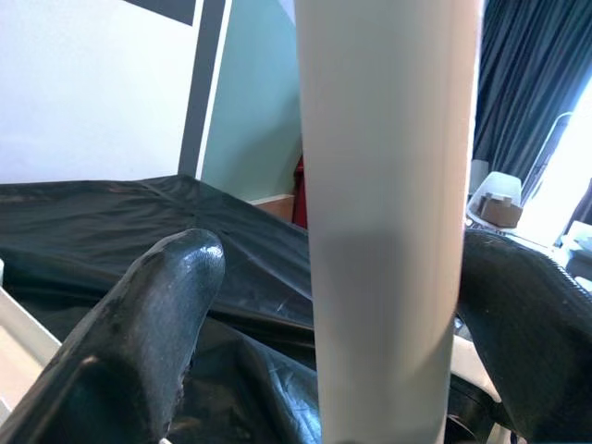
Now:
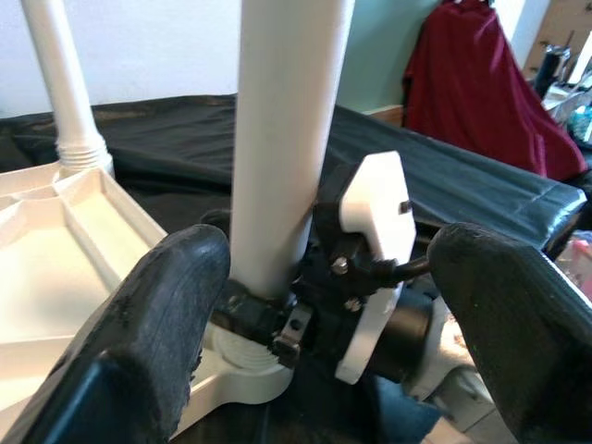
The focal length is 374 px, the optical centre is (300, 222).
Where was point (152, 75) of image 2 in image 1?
[44, 152]
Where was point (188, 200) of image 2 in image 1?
hidden
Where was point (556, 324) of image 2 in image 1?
on the gripper
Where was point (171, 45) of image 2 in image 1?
[72, 125]
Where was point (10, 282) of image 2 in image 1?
out of view
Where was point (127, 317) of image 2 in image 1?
on the gripper
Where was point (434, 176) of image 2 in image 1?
hidden
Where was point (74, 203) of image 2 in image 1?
out of view
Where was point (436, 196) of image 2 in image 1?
hidden
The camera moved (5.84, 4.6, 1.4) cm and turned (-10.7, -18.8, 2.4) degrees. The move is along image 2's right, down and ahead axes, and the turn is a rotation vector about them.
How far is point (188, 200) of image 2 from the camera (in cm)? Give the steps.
In image 1: hidden, so can't triangulate
Estimated depth ≈ 43.3 cm
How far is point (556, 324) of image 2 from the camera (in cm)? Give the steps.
In image 1: it moves with the camera, so can't triangulate
Estimated depth ≈ 6.1 cm
